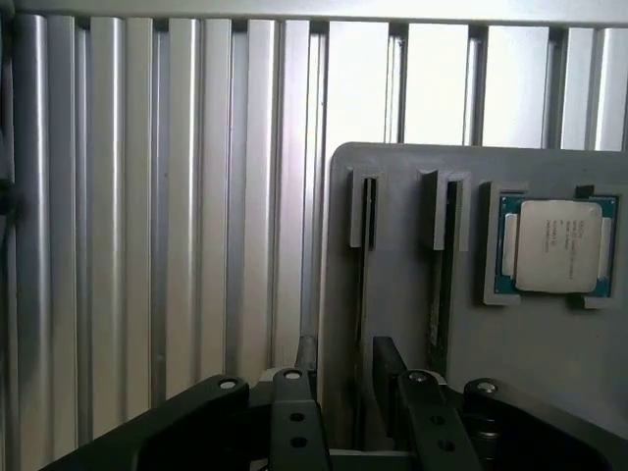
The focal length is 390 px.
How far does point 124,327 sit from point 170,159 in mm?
93

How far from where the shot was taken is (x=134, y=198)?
0.203 metres

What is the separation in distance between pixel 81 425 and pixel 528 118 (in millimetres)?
288

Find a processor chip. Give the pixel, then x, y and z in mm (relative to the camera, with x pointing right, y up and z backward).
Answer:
[555, 245], at (112, -3, -176)

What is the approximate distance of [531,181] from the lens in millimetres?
188

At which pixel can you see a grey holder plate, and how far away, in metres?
[412, 334], 0.194 metres

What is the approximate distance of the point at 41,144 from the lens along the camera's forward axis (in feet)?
0.665

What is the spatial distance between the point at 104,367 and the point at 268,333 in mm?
91

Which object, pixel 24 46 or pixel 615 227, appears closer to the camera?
pixel 615 227

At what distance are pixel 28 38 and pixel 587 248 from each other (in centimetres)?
29.6

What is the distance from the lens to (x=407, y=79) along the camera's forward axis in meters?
0.196

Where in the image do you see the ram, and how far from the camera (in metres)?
(365, 257), 0.179 metres

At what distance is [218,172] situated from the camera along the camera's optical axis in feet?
0.662

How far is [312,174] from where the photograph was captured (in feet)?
0.657

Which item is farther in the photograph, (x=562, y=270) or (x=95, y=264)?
(x=95, y=264)

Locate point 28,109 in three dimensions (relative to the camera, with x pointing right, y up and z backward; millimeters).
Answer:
(-150, 69, -201)

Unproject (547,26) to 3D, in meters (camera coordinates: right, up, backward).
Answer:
(0.119, 0.109, -0.194)

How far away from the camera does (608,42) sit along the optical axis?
0.633 feet

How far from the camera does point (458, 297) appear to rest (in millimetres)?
192
